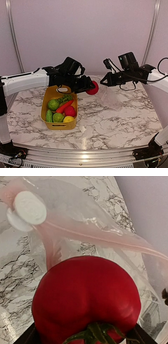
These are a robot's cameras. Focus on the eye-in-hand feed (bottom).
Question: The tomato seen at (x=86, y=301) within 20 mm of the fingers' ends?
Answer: no

